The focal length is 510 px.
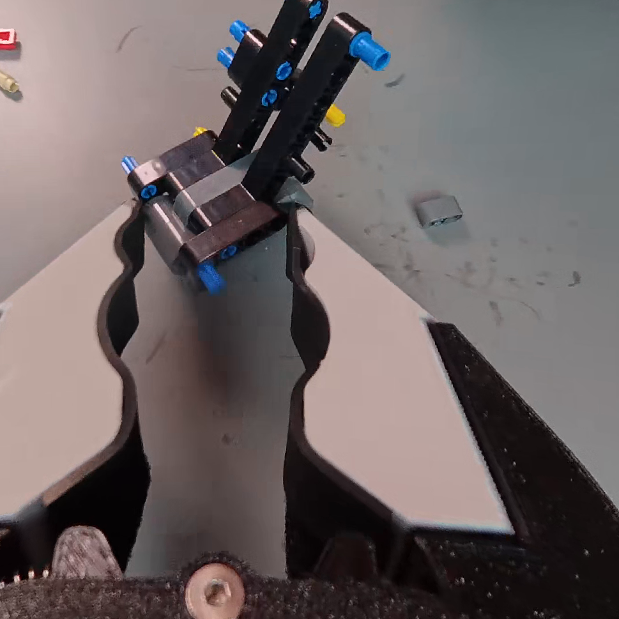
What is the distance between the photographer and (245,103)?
0.445 ft

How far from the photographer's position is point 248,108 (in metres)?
0.136

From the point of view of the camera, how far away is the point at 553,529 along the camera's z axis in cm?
7.1

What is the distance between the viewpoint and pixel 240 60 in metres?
0.132

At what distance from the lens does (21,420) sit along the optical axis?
0.229ft

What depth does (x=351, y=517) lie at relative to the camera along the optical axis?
0.241 feet

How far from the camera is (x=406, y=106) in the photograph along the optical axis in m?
0.216
